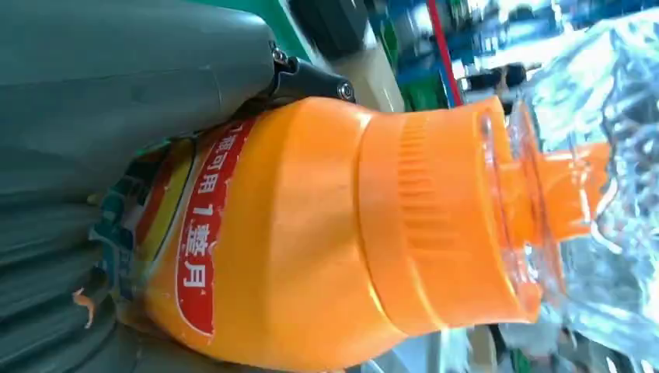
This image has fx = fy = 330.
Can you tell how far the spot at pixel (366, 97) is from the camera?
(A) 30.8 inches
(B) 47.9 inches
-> (A)
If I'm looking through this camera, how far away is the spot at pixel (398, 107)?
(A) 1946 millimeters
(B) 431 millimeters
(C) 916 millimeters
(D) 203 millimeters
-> (C)
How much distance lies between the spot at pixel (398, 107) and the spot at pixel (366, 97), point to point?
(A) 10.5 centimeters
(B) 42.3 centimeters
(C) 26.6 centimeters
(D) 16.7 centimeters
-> (D)
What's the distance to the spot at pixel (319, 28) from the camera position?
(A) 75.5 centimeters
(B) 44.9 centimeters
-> (A)
